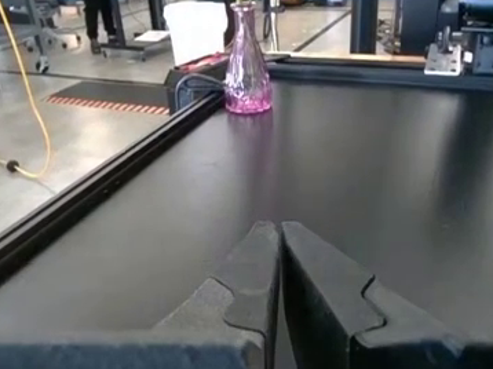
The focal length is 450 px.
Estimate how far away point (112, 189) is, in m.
0.468
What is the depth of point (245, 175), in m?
0.475
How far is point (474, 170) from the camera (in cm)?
45.0
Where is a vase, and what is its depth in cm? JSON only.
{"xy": [249, 84], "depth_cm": 59.9}
